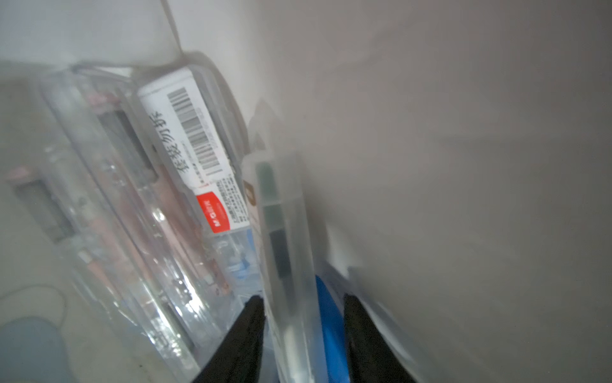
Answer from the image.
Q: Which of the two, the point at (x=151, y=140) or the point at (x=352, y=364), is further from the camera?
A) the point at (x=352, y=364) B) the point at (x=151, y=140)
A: B) the point at (x=151, y=140)
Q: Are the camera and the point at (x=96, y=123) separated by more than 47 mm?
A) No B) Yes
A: B) Yes
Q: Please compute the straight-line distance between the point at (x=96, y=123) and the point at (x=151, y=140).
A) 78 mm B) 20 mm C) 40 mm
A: B) 20 mm
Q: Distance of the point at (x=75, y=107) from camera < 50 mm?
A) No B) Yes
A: A) No
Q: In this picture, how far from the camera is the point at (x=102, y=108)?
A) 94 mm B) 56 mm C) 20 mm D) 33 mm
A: A) 94 mm
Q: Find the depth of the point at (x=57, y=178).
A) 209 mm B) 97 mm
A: B) 97 mm
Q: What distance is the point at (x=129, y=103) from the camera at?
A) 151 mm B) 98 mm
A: B) 98 mm
